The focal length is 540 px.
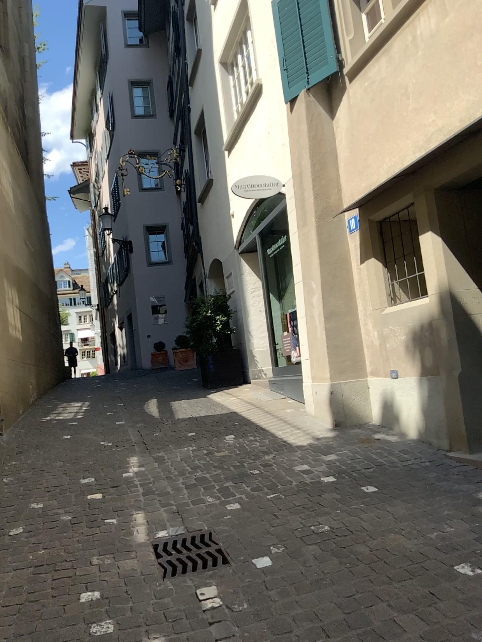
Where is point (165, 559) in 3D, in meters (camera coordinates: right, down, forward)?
(-0.42, 1.32, 2.94)

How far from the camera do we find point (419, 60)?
4.37 m

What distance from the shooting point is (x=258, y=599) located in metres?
2.48

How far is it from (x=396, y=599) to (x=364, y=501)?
1.10 m

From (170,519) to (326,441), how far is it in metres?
1.95

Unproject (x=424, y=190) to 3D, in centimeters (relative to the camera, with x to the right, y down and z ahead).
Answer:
(153, -108, 448)

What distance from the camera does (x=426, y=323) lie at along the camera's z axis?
4.48 m

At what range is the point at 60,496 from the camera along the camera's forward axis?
400 centimetres

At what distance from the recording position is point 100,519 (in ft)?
11.6

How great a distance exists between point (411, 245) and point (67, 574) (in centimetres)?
372

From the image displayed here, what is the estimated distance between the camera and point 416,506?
3.28 m

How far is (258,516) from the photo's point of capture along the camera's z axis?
3393mm

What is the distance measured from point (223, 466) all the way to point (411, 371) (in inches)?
72.7

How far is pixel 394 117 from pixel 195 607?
412 centimetres

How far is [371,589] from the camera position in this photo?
244 cm

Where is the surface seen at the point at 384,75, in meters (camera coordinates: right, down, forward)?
(1.30, -2.23, 4.90)

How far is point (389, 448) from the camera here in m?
4.50
